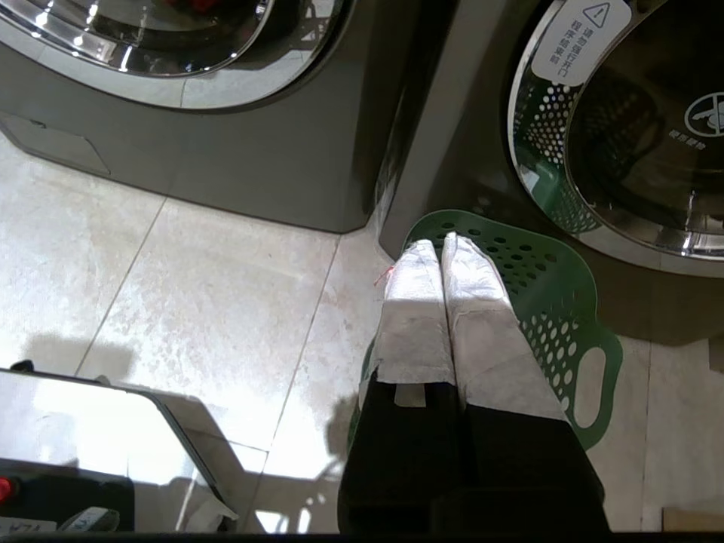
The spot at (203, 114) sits 67.9 centimetres from the camera.
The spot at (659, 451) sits 85.4 centimetres from the camera.
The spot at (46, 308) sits 86.0 centimetres from the camera.
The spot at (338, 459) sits 82.3 centimetres from the camera.
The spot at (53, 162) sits 95.4 centimetres from the camera.
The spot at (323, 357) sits 88.2 centimetres from the camera.
